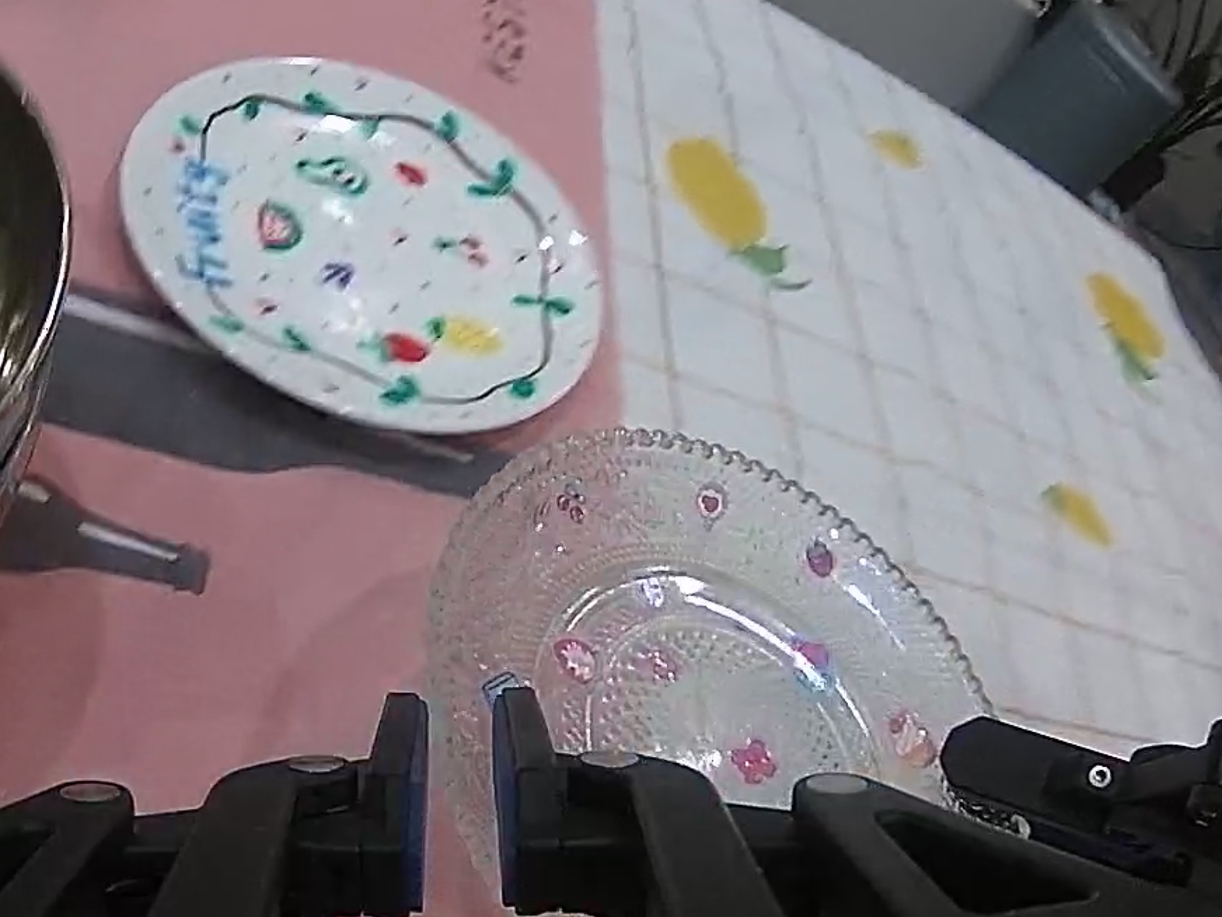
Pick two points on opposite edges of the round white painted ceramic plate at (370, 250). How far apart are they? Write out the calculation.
True span ≈ 14.6 cm
Edges: (125, 152), (597, 336)
Apparent span = √((597 - 125)² + (336 - 152)²) = 507 px
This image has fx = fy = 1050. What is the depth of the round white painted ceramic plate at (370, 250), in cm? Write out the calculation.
Distance = focal length × true span / apparent span = 1050 × 14.6 / 507 = 30.2 cm
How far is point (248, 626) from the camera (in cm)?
22.7
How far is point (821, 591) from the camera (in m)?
0.21
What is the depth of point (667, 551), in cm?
20.6
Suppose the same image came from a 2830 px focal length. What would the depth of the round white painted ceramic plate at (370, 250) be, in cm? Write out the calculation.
Distance = focal length × true span / apparent span = 2830 × 14.6 / 507 = 81.5 cm
